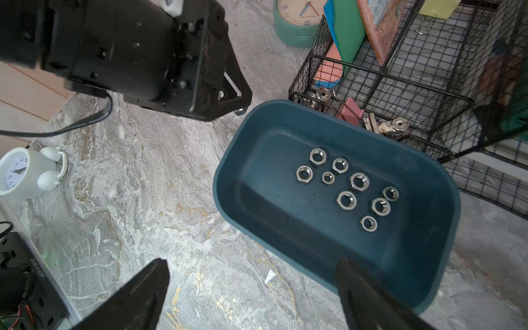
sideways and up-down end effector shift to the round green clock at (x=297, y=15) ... right: 3 in / up: 6 in
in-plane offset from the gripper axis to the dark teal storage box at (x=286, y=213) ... right: 2 in / down: 4 in
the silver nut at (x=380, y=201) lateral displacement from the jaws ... right: 7 in
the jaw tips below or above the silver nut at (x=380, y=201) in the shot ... below
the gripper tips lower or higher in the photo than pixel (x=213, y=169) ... lower
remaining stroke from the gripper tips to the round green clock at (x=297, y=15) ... 13 in
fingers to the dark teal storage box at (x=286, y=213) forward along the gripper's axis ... 6 in
